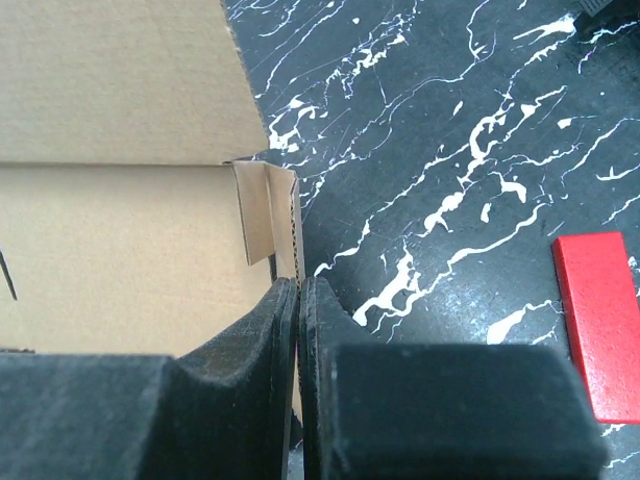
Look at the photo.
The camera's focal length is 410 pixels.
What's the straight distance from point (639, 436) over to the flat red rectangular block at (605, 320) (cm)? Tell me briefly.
Close to 5.4 cm.
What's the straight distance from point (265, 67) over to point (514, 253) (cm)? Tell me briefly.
Close to 21.4 cm.
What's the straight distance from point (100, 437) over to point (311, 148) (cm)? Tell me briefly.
Close to 25.3 cm.
